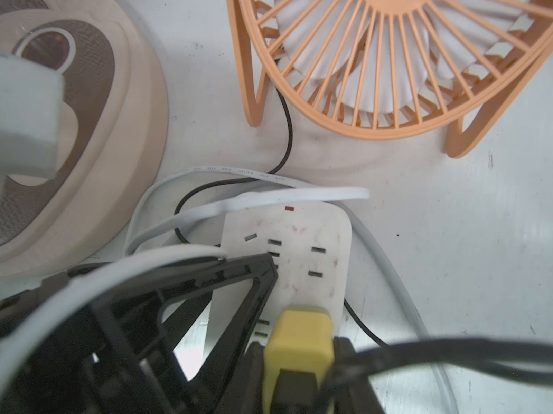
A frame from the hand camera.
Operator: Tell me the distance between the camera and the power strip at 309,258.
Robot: The power strip at 309,258 sits about 13.0 cm away.
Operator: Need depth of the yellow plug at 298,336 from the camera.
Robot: Depth: 8.2 cm.
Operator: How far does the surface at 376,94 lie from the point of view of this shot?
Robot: Maybe 10.9 cm.
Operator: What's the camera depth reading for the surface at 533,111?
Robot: The depth is 16.6 cm.
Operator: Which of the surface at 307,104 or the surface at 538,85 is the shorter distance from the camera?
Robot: The surface at 307,104 sits closer.
